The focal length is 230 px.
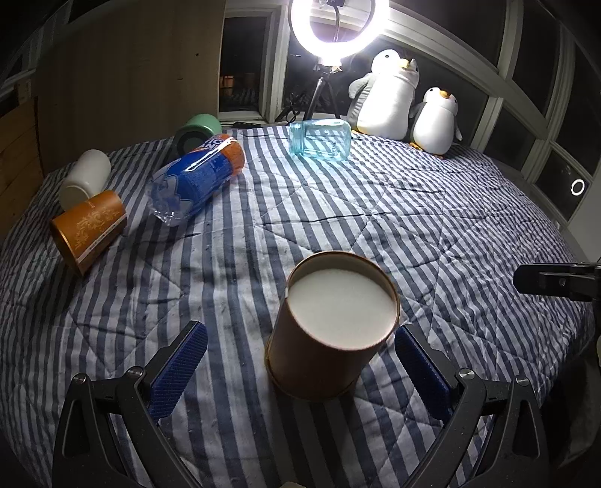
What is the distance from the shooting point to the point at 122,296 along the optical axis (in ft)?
0.541

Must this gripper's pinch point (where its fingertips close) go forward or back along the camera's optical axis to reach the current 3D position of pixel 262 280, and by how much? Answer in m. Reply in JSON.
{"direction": "forward", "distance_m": 0.070}

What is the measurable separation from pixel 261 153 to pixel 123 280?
0.299 meters

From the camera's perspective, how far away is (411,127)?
54.4cm

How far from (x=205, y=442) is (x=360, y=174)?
1.281 ft

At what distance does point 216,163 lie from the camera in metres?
0.240

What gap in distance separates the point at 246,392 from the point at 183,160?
230 mm

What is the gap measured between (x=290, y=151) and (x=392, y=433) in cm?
41.5

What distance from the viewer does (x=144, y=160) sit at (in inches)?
13.12

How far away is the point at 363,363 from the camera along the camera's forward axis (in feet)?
0.328

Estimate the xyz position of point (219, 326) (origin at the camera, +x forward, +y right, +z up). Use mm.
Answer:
(165, -64, -54)

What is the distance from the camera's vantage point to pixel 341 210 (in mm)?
280

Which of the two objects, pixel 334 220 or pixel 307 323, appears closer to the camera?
pixel 307 323

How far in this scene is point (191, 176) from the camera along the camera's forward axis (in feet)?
0.682

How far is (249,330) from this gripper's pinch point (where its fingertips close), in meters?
0.058

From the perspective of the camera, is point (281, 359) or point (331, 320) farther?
point (281, 359)

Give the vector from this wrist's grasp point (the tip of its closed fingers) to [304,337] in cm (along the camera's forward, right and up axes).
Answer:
(-4.0, 0.1, 0.2)

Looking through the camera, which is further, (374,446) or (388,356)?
(388,356)

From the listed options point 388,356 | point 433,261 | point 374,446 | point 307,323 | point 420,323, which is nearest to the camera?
point 307,323

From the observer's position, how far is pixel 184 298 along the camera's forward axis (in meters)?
0.176

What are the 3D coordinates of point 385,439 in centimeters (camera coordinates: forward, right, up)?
(12.0, 6.1, -13.2)

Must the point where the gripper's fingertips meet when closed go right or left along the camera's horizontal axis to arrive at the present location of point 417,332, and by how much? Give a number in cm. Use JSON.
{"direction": "right", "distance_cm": 5.6}

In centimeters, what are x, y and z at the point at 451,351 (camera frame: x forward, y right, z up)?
(16.9, 14.0, -8.9)

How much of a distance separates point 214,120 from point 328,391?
0.425 m

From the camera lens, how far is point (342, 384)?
116 mm

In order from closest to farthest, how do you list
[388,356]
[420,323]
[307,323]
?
[307,323]
[388,356]
[420,323]

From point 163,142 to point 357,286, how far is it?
494 millimetres
